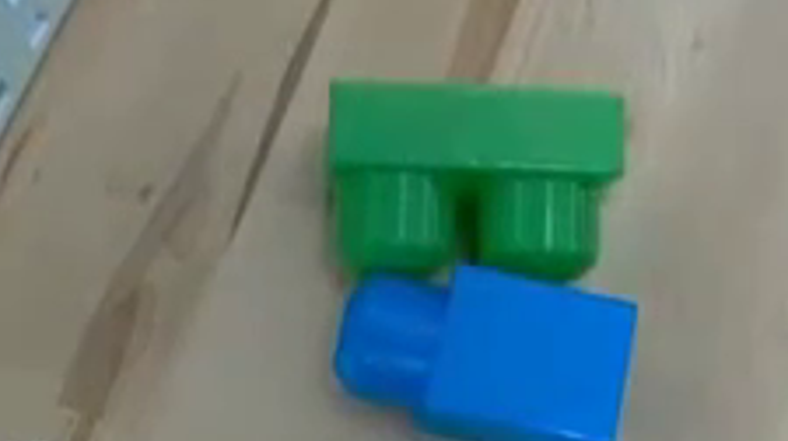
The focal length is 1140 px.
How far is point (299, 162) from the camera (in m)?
0.272
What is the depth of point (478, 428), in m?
0.232
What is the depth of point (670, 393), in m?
0.260
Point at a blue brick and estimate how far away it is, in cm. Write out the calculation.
Pixel: (495, 351)
Opposite edges: (341, 325), (625, 388)
Size in pixels = √((625 - 341)² + (388 - 325)²) = 291 px
Physical size ≈ 5.9 cm
Depth = focal length × physical size / size in pixels = 1140 × 5.9 / 291 = 23.1 cm
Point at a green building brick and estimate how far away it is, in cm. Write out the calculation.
Pixel: (474, 162)
Opposite edges: (329, 176), (606, 185)
Size in pixels = √((606 - 329)² + (185 - 176)²) = 277 px
Physical size ≈ 5.9 cm
Depth = focal length × physical size / size in pixels = 1140 × 5.9 / 277 = 24.3 cm
